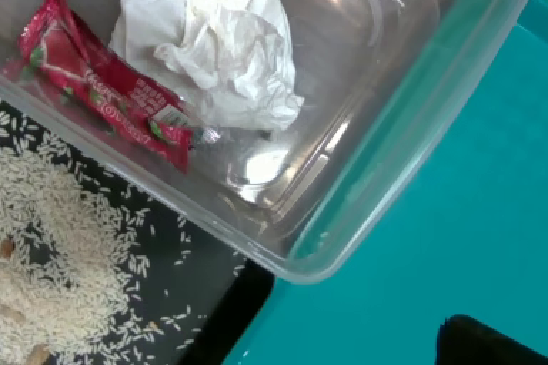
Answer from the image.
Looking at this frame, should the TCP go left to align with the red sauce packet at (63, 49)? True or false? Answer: true
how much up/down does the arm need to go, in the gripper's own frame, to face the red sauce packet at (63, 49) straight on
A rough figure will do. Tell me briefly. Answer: Go 0.02 metres up.
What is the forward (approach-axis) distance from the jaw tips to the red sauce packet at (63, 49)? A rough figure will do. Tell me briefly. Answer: Looks like 0.18 metres.
